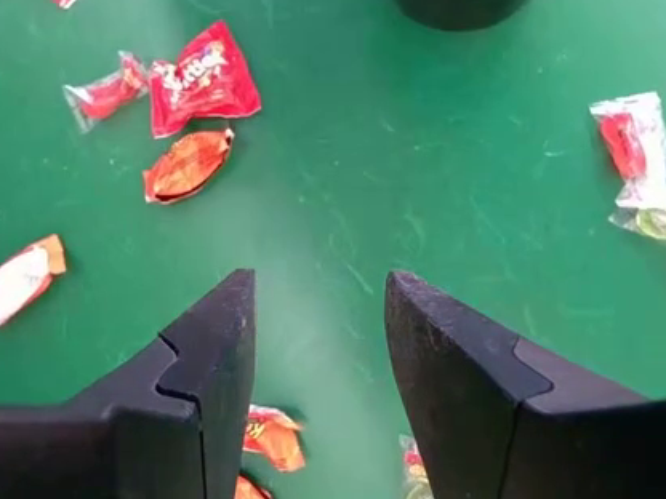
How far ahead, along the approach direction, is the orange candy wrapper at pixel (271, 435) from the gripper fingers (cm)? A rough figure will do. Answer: Roughly 15 centimetres.
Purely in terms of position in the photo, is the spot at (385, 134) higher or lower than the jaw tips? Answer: In the photo, the spot at (385, 134) appears higher than the jaw tips.
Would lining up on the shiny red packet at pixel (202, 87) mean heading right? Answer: nope
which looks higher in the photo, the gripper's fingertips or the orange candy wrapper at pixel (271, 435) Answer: The gripper's fingertips are higher in the photo.
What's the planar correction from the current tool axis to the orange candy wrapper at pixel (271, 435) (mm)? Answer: Shift 19 millimetres to the left and 181 millimetres down.
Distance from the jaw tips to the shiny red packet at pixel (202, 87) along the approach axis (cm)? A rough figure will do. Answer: About 29 centimetres, forward only.
